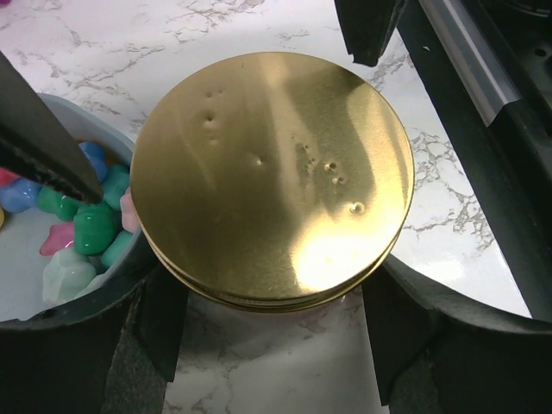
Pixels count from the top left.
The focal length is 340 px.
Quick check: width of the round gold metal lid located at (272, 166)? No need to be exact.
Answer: approximately 78 millimeters
